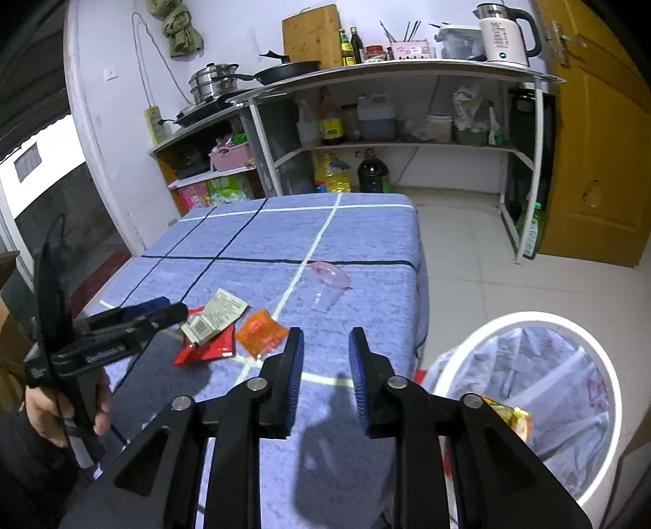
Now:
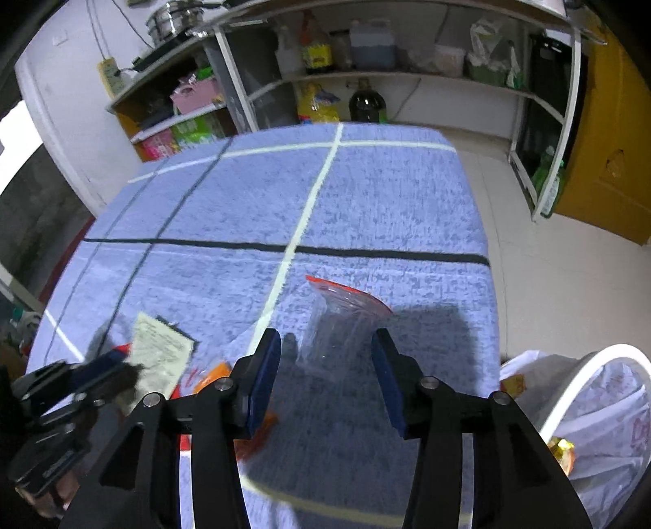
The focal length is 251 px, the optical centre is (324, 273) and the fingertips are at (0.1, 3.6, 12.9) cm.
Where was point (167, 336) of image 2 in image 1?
[232, 301]
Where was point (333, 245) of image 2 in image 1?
[326, 259]
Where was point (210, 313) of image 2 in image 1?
[256, 290]
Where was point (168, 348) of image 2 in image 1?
[231, 306]
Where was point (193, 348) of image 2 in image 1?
[245, 306]
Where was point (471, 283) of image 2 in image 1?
[397, 273]
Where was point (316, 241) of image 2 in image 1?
[318, 258]
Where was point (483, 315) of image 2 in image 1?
[402, 287]
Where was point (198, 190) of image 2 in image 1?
[245, 231]
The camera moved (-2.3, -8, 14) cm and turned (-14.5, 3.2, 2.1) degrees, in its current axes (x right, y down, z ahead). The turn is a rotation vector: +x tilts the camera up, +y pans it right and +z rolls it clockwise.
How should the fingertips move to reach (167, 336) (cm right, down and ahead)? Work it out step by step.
Same point in image 1: (232, 301)
Lens distortion: too large to triangulate
Depth ≈ 14.3 cm
Right of the camera ≈ -10.7 cm
Down from the camera ≈ 4.3 cm
From the fingertips = (right, down, depth) − fingertips = (-10.7, 4.3, 14.3) − (0.1, 3.6, 12.9) = (-10.8, 0.7, 1.4) cm
Between the fingers? no
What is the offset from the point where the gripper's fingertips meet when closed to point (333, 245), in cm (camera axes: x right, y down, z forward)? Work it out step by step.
Same point in image 1: (326, 259)
Lens distortion: small
With the camera's turn undone = (326, 259) rotated by (14.5, -3.2, -2.1) degrees = (310, 193)
Disparity in y = 193 − 245 = -52 px
Pixels from centre = 193 − 273 = -80 px
Depth = (focal length × move down − pixels from centre × move ahead) ÷ disparity = (251 × (-8) − (-80) × 14) ÷ (-52) = (-2008 − (-1120)) ÷ (-52) = -888 ÷ (-52) = 17.1 cm
Right of the camera = (x − centre x) × depth ÷ focal length = (333 − 324) × 17.1 ÷ 251 = 0.6 cm
Down from the camera = (y − centre y) × depth ÷ focal length = (245 − 273) × 17.1 ÷ 251 = -1.9 cm
From the fingertips = (right, down, depth) − fingertips = (0.6, -1.9, 17.1) − (0.1, 3.6, 12.9) = (0.5, -5.5, 4.2) cm
Between the fingers? no
